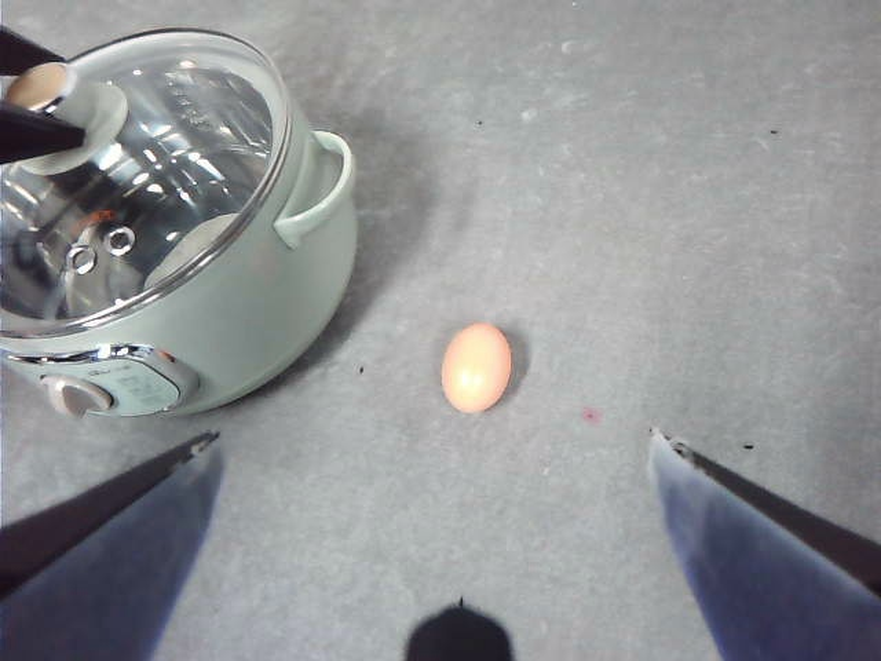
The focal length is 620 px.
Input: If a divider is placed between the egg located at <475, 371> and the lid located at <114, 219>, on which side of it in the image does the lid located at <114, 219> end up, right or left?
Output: Left
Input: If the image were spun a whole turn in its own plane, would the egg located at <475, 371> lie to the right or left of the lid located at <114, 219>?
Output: Right
